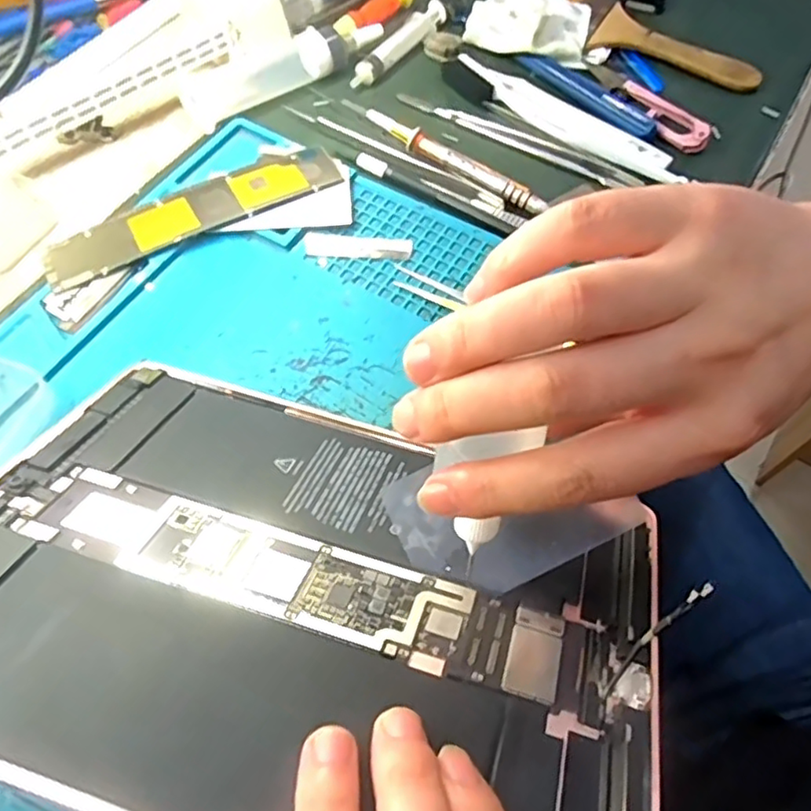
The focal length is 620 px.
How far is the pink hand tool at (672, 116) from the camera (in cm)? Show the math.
Edges: (620, 88), (711, 139)
Real size parallel to the image plane ≈ 6.6 cm
Size in pixels = √((711 - 620)² + (139 - 88)²) = 104 px
Distance = focal length · real size / size in pixels = 620 · 6.6 / 104 = 39.3 cm
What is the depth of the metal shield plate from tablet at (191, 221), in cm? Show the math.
Edges: (46, 271), (332, 158)
Real size parallel to the image plane ≈ 17.0 cm
Size in pixels = √((332 - 46)² + (271 - 158)²) = 308 px
Distance = focal length · real size / size in pixels = 620 · 17.0 / 308 = 34.2 cm
